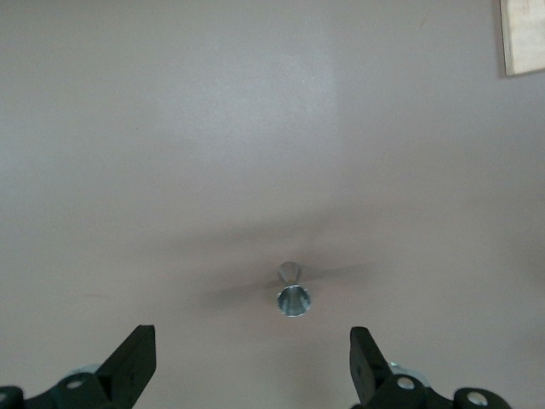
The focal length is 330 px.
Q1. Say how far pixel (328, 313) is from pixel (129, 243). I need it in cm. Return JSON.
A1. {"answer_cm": 36.8}

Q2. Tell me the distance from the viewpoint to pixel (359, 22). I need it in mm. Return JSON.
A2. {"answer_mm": 513}

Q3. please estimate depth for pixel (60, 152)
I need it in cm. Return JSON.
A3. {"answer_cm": 53.0}

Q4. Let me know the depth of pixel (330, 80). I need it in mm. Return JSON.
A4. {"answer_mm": 526}

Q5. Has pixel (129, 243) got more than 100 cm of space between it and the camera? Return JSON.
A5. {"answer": false}

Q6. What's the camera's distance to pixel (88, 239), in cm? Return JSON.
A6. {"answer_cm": 55.5}

